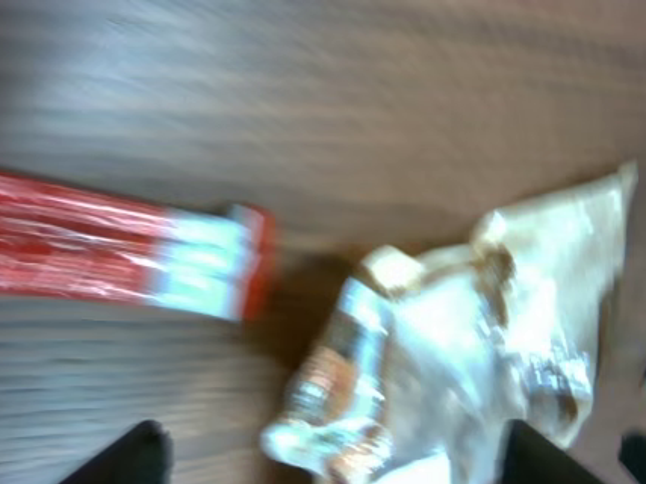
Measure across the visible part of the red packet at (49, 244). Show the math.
Actual span ~ 2.7 cm
Endpoints: (44, 295), (56, 184)
Apparent span = sqrt((56 - 44)**2 + (295 - 184)**2) = 112 px
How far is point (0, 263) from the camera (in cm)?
10.8
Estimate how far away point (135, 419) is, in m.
0.150
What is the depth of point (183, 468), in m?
0.166
